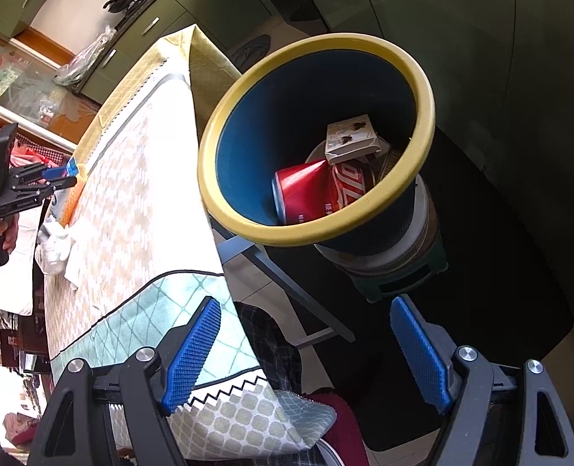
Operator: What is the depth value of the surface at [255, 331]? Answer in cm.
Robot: 43.0
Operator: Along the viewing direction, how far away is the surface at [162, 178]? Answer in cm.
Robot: 21.7
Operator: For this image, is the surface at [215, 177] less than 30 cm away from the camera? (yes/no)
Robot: Yes
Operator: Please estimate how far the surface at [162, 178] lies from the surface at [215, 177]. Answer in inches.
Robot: 2.2
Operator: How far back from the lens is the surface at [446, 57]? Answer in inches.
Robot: 15.4
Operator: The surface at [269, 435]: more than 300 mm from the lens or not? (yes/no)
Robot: No
